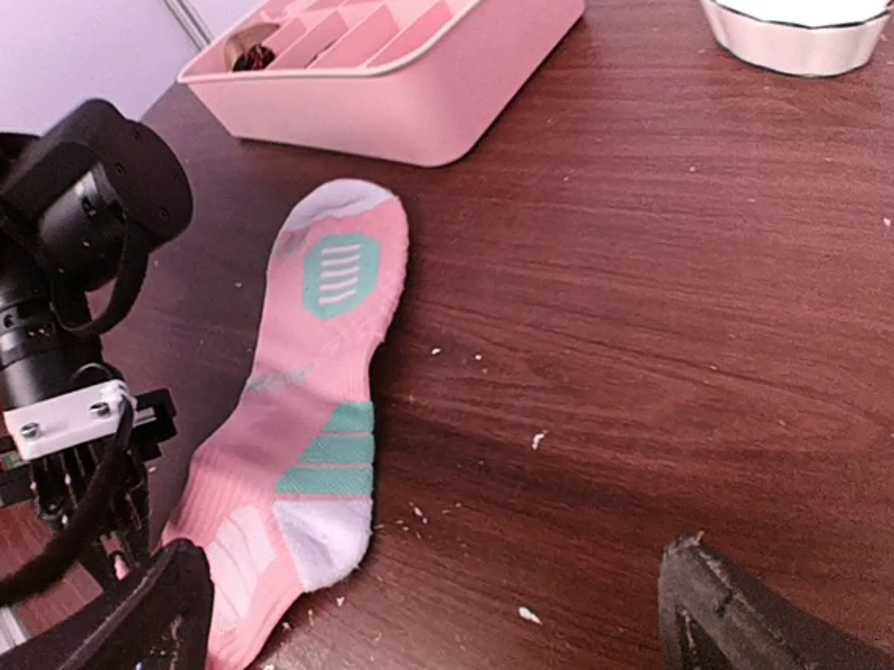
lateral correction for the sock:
left
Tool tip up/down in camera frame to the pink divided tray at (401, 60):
up
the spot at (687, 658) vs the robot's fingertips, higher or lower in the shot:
lower
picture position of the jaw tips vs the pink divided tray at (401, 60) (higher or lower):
lower
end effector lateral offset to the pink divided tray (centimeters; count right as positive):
-1.4
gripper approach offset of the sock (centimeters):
9.0
